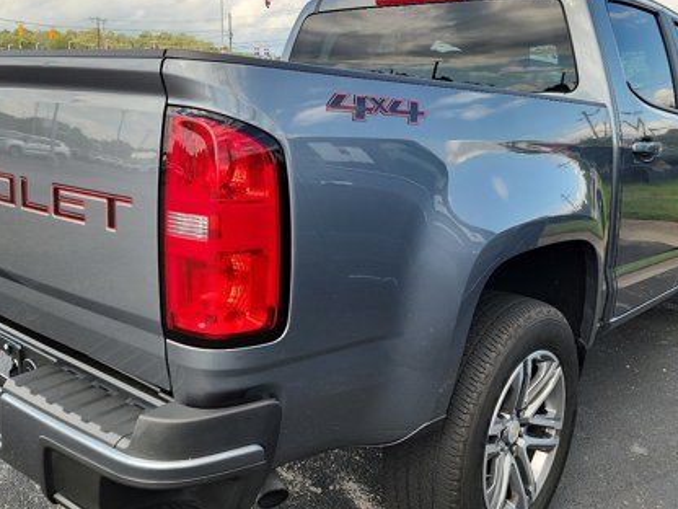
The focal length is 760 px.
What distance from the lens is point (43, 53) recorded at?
1.96m

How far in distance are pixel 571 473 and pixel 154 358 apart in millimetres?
2051

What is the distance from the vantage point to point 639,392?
401 centimetres

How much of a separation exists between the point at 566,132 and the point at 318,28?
1.83 m

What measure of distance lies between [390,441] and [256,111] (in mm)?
982

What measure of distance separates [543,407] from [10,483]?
2002 millimetres

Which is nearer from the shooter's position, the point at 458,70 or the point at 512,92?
the point at 512,92

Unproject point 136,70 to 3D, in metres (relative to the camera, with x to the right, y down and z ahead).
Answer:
(-0.45, -0.41, 1.68)

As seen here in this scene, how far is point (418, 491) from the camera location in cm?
228

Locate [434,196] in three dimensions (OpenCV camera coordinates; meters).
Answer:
(0.25, -0.15, 1.99)

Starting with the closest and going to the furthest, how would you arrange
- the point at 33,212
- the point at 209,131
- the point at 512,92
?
the point at 209,131
the point at 33,212
the point at 512,92

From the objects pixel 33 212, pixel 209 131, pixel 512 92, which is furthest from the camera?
pixel 512 92

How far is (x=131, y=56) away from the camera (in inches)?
66.7

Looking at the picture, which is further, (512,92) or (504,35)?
(504,35)

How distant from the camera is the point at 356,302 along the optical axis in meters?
1.85

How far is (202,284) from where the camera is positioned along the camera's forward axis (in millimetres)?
1622

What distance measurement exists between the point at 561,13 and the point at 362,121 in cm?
167

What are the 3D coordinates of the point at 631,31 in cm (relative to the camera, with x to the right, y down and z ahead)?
(129, -99, 337)

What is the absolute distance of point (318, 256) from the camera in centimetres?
174

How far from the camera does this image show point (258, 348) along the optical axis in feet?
5.51

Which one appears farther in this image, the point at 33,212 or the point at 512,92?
the point at 512,92

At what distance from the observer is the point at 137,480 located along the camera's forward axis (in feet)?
5.25

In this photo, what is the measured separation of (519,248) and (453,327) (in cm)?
40
